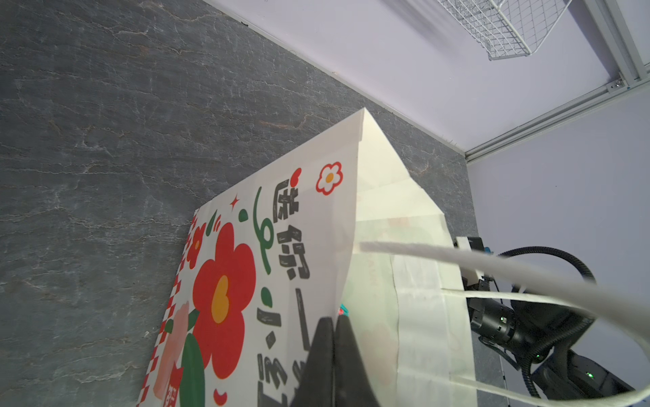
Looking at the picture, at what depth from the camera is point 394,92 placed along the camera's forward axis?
24.54 inches

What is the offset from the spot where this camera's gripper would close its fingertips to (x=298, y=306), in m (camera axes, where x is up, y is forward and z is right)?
(0.008, 0.005, -0.013)

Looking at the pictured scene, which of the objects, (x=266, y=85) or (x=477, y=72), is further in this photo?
(x=477, y=72)

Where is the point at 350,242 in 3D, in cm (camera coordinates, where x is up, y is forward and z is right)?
(-1.5, 8.9, 0.8)

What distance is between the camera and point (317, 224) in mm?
105

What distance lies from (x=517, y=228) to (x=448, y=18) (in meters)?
0.592

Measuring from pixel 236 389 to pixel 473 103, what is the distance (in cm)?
79.0

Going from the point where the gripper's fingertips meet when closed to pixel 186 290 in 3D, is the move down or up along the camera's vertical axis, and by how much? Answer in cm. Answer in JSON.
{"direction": "down", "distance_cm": 2.8}

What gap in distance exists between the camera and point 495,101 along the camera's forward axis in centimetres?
64.8

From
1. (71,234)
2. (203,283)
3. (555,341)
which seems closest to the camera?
(203,283)

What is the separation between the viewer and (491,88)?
0.609 meters

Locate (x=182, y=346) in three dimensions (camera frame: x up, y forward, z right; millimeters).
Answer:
(-109, 183, -118)

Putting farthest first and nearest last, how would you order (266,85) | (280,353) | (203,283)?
1. (266,85)
2. (203,283)
3. (280,353)

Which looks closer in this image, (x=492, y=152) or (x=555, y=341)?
(x=555, y=341)

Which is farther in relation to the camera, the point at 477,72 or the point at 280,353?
the point at 477,72

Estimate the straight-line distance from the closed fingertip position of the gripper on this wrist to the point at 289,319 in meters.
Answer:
0.018

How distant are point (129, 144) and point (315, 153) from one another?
31.2 cm

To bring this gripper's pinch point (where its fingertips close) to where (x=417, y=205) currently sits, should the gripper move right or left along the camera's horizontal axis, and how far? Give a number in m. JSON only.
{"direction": "right", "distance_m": 0.074}

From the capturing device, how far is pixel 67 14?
304 mm

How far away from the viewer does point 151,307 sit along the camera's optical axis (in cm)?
26.8

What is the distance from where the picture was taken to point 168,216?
301 millimetres

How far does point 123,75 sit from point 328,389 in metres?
0.439

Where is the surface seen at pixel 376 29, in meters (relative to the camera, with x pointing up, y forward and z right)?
(0.339, 0.486, 0.100)

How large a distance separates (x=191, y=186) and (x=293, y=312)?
29.6 centimetres

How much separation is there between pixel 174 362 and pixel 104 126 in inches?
11.21

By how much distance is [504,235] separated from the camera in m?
0.727

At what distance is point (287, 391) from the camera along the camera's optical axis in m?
0.091
